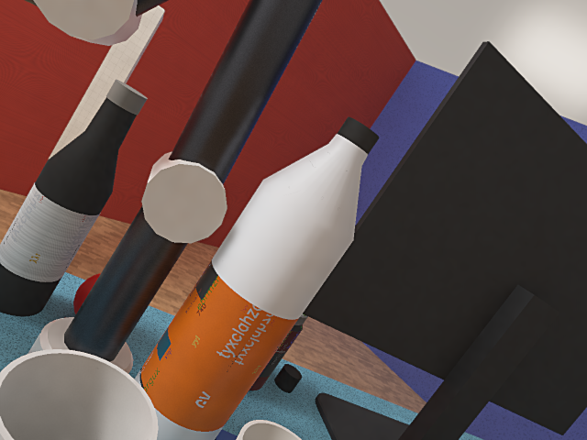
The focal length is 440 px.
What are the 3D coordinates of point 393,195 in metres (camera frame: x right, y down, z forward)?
(0.099, -0.024, 0.429)

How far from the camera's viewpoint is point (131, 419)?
0.246m

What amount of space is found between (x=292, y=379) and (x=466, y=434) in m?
0.464

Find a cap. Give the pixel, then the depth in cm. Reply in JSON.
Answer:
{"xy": [288, 378], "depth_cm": 56.3}

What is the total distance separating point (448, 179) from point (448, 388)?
0.262 m

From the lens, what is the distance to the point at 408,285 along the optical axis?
47.3cm

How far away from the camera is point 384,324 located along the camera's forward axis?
482 millimetres

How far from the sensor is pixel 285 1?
0.993ft

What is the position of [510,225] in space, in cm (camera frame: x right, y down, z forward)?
(24.1, 0.7, 48.6)

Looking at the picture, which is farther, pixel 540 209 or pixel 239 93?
pixel 540 209

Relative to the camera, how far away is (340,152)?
0.334 metres

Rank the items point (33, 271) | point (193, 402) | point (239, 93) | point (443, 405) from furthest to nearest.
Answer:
point (443, 405) > point (33, 271) > point (193, 402) > point (239, 93)

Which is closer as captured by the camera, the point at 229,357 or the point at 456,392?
the point at 229,357

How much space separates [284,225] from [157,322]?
0.296m

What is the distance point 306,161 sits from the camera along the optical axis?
337 millimetres

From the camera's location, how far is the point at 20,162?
8.129 ft

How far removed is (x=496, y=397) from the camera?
58.2cm

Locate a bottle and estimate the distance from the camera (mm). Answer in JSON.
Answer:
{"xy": [64, 206], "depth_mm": 379}

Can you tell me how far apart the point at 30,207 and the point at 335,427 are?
1.378 feet
